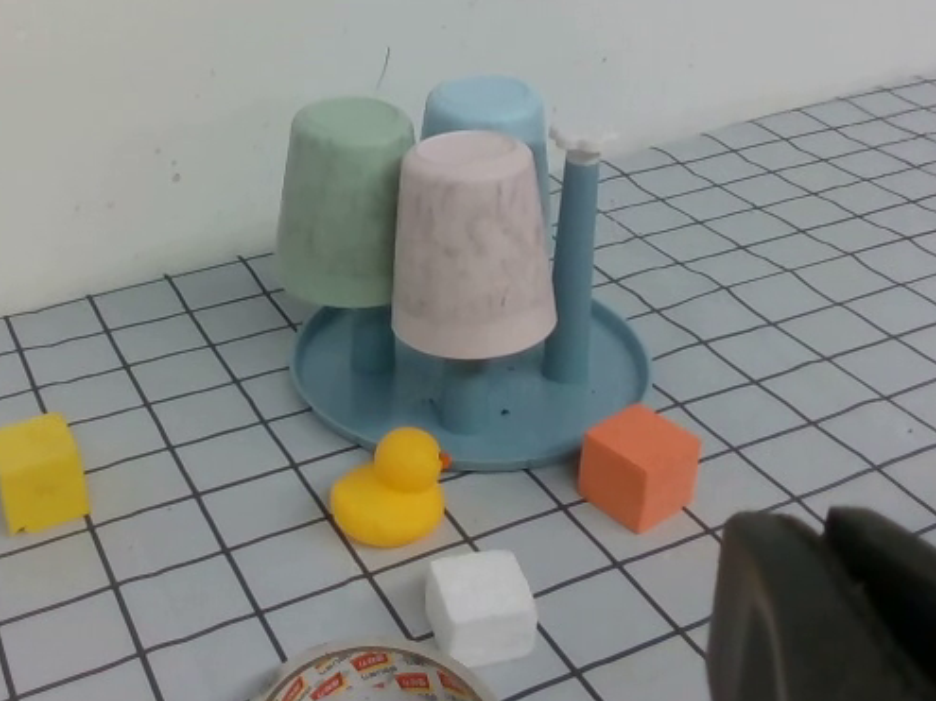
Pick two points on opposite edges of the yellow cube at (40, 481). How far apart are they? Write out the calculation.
Physical span ≈ 4.8 cm
Opposite edges: (25, 421), (52, 525)
Span in the image = √((52 - 25)² + (525 - 421)²) = 107 px
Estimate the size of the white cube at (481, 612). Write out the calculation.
Physical span ≈ 4.0 cm
Opposite edges: (470, 554), (491, 662)
Span in the image = √((491 - 470)² + (662 - 554)²) = 110 px
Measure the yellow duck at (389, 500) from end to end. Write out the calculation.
Physical span ≈ 5.3 cm
Opposite edges: (352, 537), (441, 452)
Span in the image = √((441 - 352)² + (537 - 452)²) = 123 px
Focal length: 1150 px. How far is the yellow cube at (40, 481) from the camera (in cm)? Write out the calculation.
Distance from the camera = focal length × physical span / span in the image = 1150 × 4.8 / 107 = 51.6 cm
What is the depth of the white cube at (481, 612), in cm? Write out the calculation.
Distance from the camera = focal length × physical span / span in the image = 1150 × 4.0 / 110 = 41.8 cm
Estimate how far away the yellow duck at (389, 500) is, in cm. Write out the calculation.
Distance from the camera = focal length × physical span / span in the image = 1150 × 5.3 / 123 = 49.6 cm
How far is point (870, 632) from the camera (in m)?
0.09
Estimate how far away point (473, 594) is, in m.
0.43
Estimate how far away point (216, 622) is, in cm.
46.2
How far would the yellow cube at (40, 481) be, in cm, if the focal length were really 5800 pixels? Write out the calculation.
Distance from the camera = focal length × physical span / span in the image = 5800 × 4.8 / 107 = 260.2 cm
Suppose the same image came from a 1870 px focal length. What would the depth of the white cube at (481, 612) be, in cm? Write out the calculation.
Distance from the camera = focal length × physical span / span in the image = 1870 × 4.0 / 110 = 68.0 cm
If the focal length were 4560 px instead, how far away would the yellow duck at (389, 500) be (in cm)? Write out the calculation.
Distance from the camera = focal length × physical span / span in the image = 4560 × 5.3 / 123 = 196.5 cm
